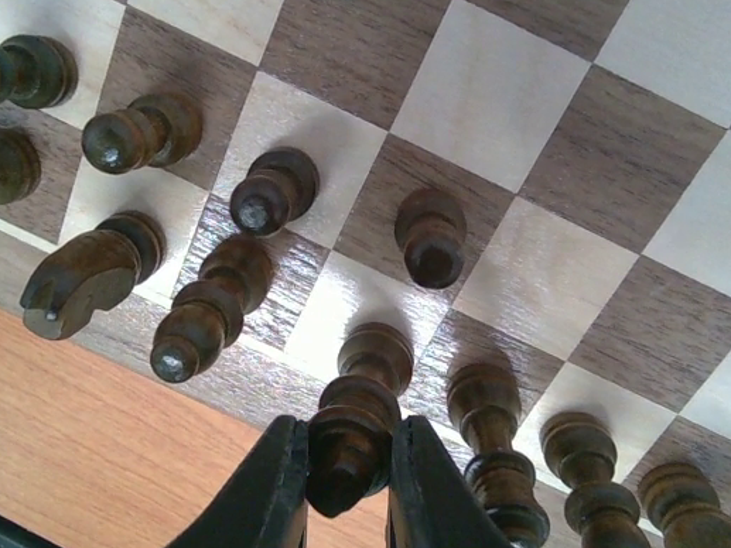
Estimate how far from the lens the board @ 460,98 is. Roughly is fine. About 11 cm.
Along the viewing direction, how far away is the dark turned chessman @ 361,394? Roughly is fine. About 10 cm.
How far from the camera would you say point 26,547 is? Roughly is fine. About 21 cm.
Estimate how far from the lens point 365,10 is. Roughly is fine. About 11 cm.
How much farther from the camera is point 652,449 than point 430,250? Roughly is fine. About 4 cm.
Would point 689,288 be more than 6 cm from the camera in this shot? Yep.
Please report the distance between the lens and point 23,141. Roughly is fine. About 12 cm.
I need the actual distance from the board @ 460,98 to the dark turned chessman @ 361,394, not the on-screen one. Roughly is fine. About 6 cm.
